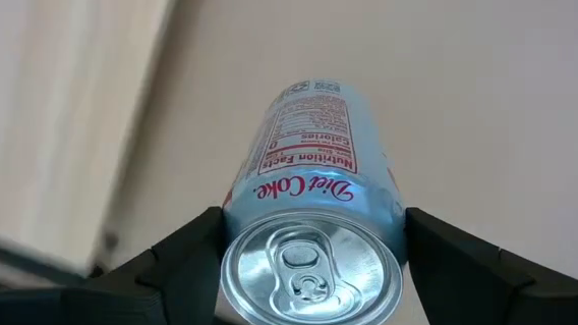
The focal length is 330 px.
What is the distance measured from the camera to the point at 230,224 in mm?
93

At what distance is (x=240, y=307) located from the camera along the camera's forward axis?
95 millimetres

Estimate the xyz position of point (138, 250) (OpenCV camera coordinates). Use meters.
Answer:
(-0.137, 0.080, 0.294)

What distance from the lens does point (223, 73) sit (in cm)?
26.1

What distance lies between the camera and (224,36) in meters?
0.255

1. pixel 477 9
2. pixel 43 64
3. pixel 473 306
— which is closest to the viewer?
pixel 473 306

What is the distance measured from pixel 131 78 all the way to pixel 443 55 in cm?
22.6

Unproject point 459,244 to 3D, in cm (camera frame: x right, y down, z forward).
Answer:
(4.0, 1.9, 7.8)

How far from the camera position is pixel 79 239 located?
231mm

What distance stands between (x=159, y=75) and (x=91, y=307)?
251 mm

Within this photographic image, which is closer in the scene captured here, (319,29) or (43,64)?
(43,64)

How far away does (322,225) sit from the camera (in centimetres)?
8.7

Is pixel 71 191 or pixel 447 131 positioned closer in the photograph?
pixel 71 191

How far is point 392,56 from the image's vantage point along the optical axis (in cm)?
25.5

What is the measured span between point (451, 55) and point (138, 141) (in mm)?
259

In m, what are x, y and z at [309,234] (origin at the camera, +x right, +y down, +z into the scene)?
(0.006, 0.019, 0.088)

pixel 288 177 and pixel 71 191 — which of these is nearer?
pixel 288 177

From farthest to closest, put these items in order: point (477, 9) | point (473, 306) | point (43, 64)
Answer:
1. point (477, 9)
2. point (43, 64)
3. point (473, 306)

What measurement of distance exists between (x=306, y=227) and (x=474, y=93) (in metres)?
0.233

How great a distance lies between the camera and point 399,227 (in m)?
0.092

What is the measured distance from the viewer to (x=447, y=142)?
10.54 inches

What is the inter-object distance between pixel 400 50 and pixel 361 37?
0.031 metres

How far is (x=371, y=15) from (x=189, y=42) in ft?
0.463
